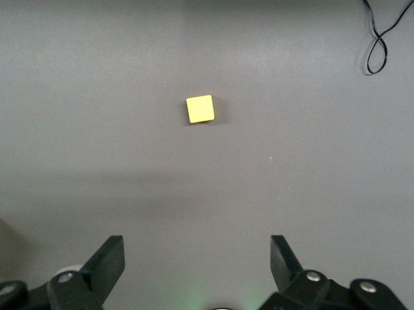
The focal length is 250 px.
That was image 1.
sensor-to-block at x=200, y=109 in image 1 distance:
51 centimetres
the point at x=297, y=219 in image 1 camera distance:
61 centimetres
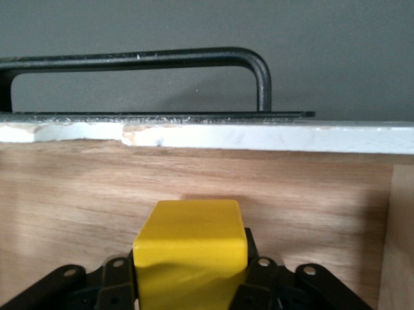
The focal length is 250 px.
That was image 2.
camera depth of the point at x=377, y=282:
16 centimetres
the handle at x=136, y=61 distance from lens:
12 centimetres
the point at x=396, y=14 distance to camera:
22 centimetres
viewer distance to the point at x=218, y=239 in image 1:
63 centimetres
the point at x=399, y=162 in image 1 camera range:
57 centimetres
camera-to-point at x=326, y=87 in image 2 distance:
25 centimetres
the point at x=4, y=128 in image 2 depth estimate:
10 centimetres
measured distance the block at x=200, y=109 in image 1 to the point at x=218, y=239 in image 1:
33 centimetres
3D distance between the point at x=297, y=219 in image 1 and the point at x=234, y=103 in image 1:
32 centimetres
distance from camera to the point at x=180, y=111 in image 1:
56 centimetres
